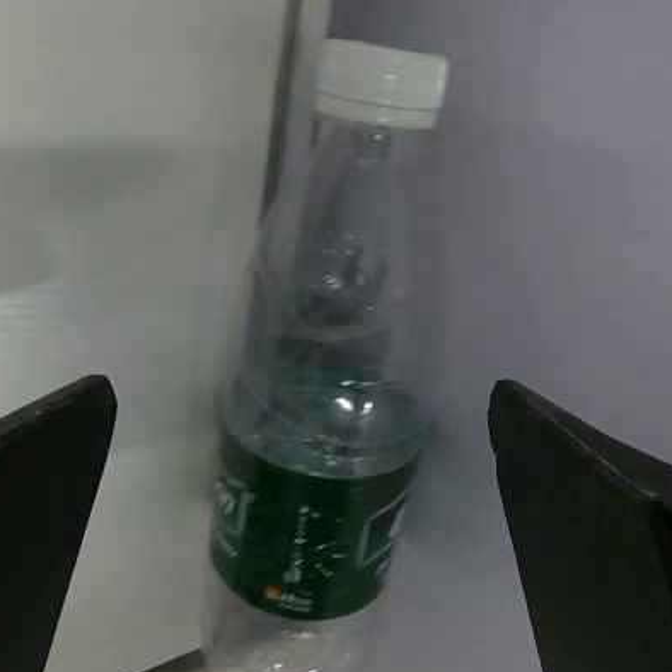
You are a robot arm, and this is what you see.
Q1. How far would the fingers have to move in a straight line to touch the green label?
A1. 6.3 centimetres

